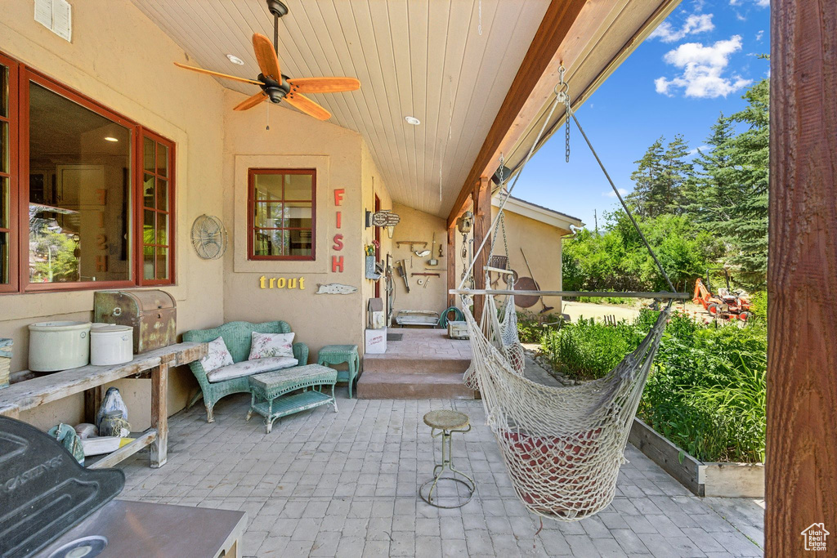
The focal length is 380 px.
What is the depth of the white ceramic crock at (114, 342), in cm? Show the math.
Edge pixels: (90, 345), (133, 345)
True size ~ 27.2 cm
Size in pixels = 133 - 90 = 43 px
Depth = focal length * true size / size in pixels = 380 * 27.2 / 43 = 240.4 cm
